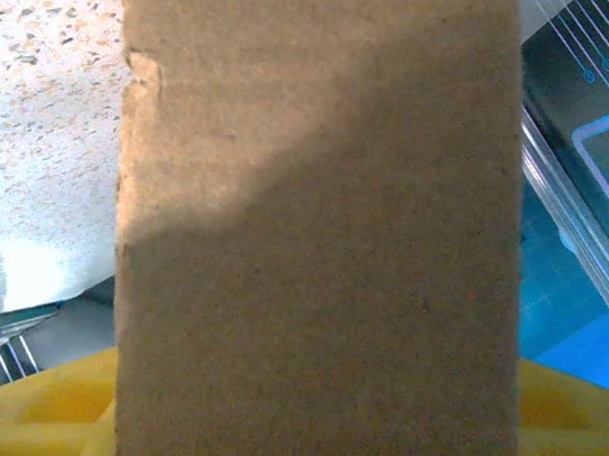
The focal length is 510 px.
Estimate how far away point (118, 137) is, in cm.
23.9
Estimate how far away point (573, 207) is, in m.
0.75
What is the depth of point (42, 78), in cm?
15.8
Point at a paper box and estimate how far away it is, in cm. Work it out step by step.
Pixel: (317, 183)
Opposite edges: (120, 169), (520, 169)
Span in pixels = 520 - 120 = 400 px
Physical span: about 3.9 cm
Distance from the camera = focal length * physical span / span in pixels = 510 * 3.9 / 400 = 5.0 cm
